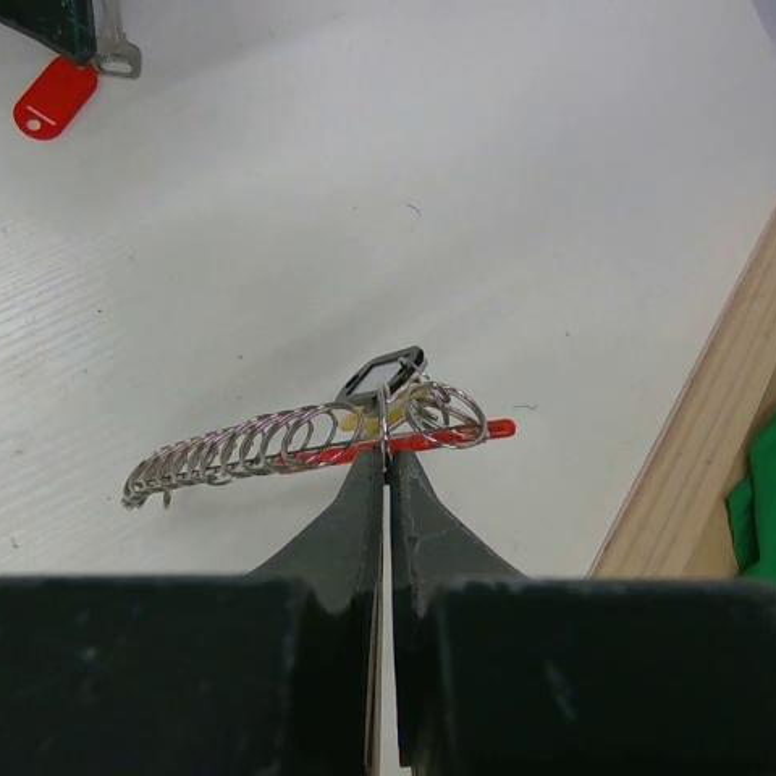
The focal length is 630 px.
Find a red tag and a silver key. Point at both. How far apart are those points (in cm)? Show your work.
Red tag: pixel (65, 84), depth ≈ 30.3 cm
Silver key: pixel (118, 57), depth ≈ 31.5 cm
Offset across the image ≈ 2.8 cm
Depth offset = 31.5 − 30.3 = 1.2 cm
Straight-line distance = √(offset across the image² + depth offset²) = √(2.8² + 1.2²) = 3.0 cm
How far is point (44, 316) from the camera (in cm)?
28.7
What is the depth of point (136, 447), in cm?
29.5
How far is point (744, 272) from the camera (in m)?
0.47
